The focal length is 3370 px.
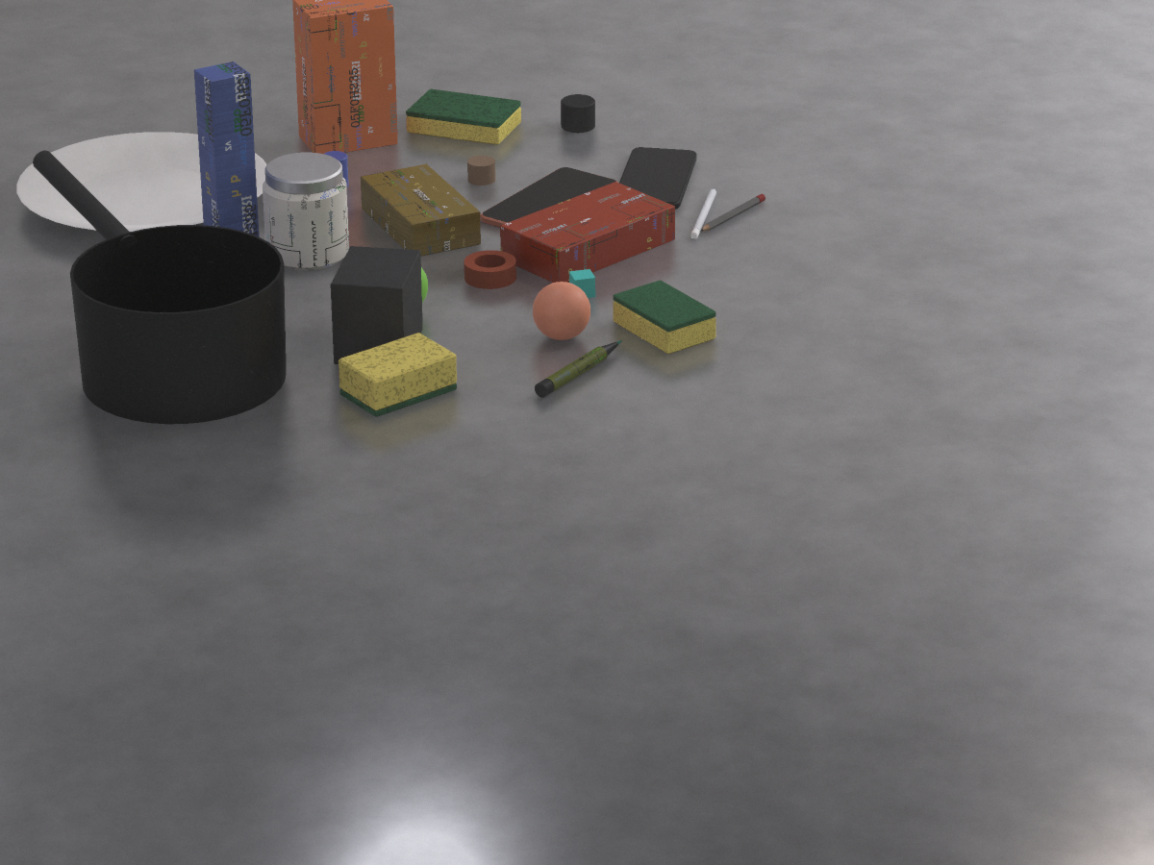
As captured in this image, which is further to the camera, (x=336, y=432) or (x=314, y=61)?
(x=314, y=61)

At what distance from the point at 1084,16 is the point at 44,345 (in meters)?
1.440

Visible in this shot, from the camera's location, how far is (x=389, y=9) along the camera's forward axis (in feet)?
11.994

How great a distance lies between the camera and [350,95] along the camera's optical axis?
12.083ft

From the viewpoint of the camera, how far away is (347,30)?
364.8 centimetres

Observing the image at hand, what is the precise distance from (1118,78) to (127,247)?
126.3 centimetres

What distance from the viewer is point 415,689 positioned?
2.720 metres

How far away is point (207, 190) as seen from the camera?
343.2cm

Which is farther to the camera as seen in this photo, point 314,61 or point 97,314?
point 314,61

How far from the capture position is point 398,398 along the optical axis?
3.154 m

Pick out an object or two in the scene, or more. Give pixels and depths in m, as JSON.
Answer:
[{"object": "box", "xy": [375, 299], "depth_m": 3.206}, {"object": "cube", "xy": [584, 282], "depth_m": 3.366}]

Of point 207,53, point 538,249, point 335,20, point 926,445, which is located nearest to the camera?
point 926,445

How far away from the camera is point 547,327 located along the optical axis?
3264mm

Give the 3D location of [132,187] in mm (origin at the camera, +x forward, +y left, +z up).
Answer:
(3617, 477, 262)

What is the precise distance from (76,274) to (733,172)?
809mm

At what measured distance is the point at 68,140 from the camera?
147.45 inches

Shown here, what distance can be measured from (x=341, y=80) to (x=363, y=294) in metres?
0.532

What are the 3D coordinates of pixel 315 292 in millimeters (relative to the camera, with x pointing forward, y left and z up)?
(3390, 262, 141)
